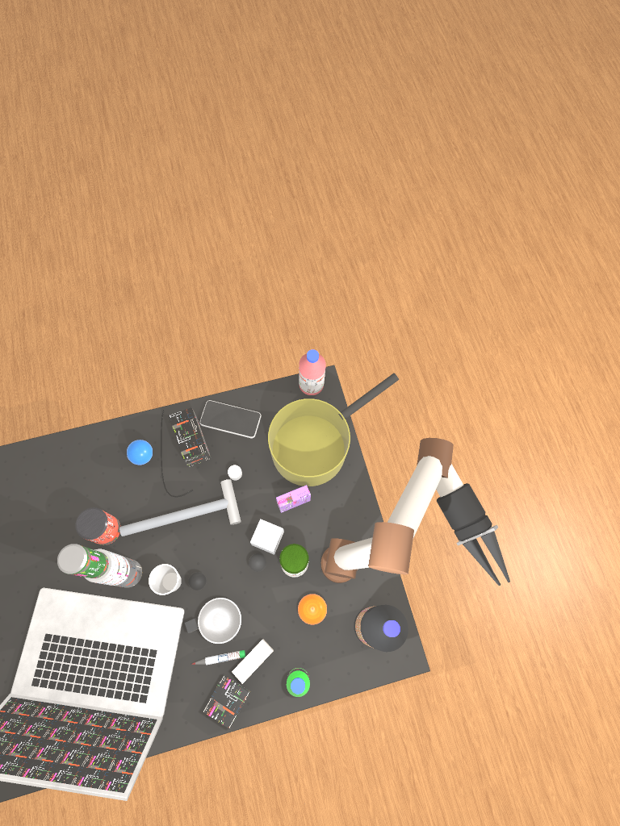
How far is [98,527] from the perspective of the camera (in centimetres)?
131.6

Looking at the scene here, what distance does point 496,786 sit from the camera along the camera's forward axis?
1963 millimetres

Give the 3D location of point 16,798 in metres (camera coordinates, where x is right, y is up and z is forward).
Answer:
(-0.987, -1.299, 1.930)

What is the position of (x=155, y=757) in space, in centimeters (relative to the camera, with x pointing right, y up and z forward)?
(-53.3, -118.7, 197.8)

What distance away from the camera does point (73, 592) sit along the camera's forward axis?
4.470 ft

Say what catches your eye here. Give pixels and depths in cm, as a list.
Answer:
- box (226, 701): 127.3 cm

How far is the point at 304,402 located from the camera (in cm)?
143.8

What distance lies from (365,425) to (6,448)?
1365mm

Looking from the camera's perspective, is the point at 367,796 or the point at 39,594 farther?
the point at 367,796

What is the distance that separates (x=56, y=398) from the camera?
241.6 centimetres

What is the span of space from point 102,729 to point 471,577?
1.44 meters

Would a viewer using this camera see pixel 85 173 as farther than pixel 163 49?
No

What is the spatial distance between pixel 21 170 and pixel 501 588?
2.91m

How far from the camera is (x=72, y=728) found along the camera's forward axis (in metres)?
1.21

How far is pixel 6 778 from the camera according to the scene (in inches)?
42.28

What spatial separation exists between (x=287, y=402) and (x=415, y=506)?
60.6cm

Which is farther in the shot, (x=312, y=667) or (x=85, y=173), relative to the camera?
(x=85, y=173)

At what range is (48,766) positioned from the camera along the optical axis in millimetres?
1110
